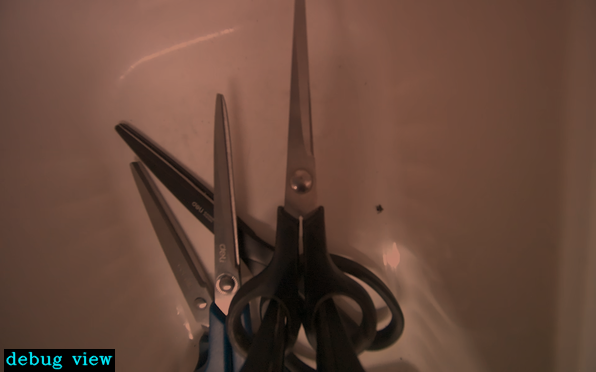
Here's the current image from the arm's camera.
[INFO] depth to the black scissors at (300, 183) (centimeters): 9
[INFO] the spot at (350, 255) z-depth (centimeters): 12
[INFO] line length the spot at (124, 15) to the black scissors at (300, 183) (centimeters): 11
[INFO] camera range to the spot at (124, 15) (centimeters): 10
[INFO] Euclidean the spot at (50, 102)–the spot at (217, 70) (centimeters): 9
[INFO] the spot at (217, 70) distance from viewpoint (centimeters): 10
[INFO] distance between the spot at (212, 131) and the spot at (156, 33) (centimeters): 5
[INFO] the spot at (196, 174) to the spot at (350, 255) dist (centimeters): 9
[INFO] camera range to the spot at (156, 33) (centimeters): 10
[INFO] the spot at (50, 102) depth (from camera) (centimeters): 10
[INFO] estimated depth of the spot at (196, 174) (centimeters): 11
